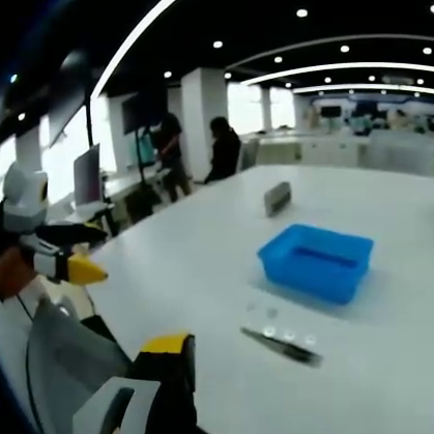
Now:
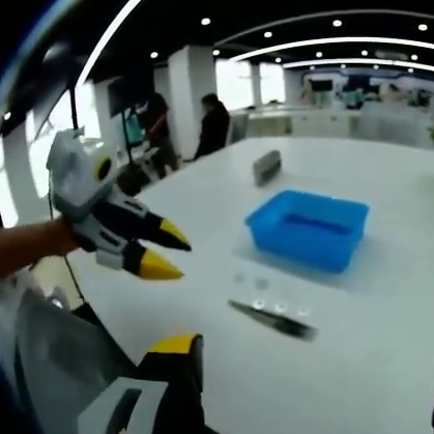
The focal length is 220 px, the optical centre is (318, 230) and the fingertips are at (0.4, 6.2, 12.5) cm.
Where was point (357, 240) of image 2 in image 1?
[362, 273]
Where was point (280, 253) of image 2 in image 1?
[289, 284]
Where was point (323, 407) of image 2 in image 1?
[327, 425]
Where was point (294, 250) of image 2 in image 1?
[303, 282]
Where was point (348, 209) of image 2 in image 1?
[354, 244]
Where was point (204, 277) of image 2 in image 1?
[218, 304]
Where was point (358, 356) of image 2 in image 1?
[361, 381]
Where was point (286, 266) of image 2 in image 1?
[295, 297]
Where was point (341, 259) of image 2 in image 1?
[346, 291]
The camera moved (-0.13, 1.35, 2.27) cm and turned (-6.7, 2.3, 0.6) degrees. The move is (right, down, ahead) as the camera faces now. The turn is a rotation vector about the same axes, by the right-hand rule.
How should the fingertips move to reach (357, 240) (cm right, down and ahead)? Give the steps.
Match in image 1: (362, 273)
Lens distortion: small
Without the rotation = (362, 273) rotated by (6.7, -2.3, -0.6) degrees = (353, 246)
Disparity in y = 246 - 240 = 6 px, too small to triangulate
Depth by eye ≈ 33.2 cm
Right of the camera = (x - centre x) × depth / focal length = (357 - 318) × 33.2 / 220 = 5.9 cm
Down from the camera = (y - centre y) × depth / focal length = (240 - 230) × 33.2 / 220 = 1.5 cm
From the fingertips = (right, down, depth) - fingertips = (5.9, 1.5, 33.2) - (0.4, 6.2, 12.5) = (5.5, -4.7, 20.7) cm
Between the fingers? no
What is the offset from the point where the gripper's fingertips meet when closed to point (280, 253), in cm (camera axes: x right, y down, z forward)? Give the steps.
Match in image 1: (289, 284)
Lens distortion: small
Without the rotation = (289, 284) rotated by (6.7, -2.3, -0.6) degrees = (281, 258)
Disparity in y = 258 - 253 = 5 px, too small to triangulate
Depth by eye ≈ 33.9 cm
Right of the camera ≈ -6.1 cm
Down from the camera ≈ 3.5 cm
From the fingertips = (right, down, depth) - fingertips = (-6.1, 3.5, 33.9) - (0.4, 6.2, 12.5) = (-6.5, -2.7, 21.4) cm
Between the fingers? no
